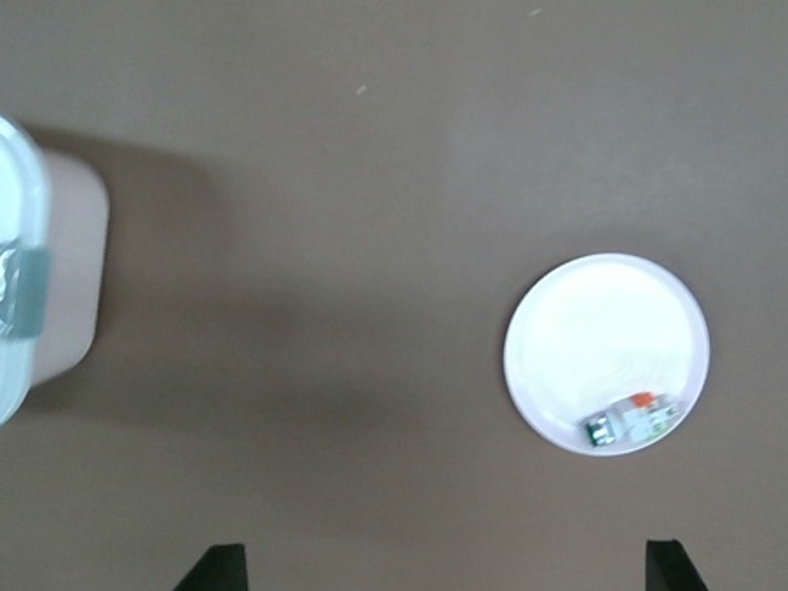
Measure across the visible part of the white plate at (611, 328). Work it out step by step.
Physical size ≈ 18.7 cm
Edges: (504, 355), (708, 355)
Size in pixels = 708 - 504 = 204 px
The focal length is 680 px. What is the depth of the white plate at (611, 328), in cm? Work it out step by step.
Depth = focal length × physical size / size in pixels = 680 × 18.7 / 204 = 62.3 cm
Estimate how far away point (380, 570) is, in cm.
65.0
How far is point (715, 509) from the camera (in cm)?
64.7
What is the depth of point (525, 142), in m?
0.606
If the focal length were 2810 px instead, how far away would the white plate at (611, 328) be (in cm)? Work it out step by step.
Depth = focal length × physical size / size in pixels = 2810 × 18.7 / 204 = 257.6 cm
